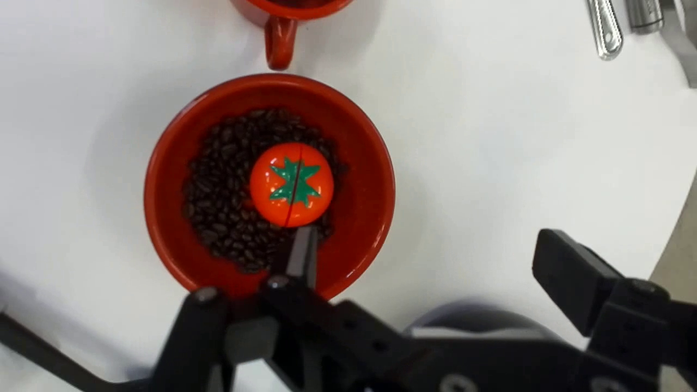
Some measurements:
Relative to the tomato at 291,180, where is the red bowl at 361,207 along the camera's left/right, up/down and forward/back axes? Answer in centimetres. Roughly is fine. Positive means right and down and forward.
[+5, +2, +5]
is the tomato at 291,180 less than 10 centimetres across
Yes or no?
yes
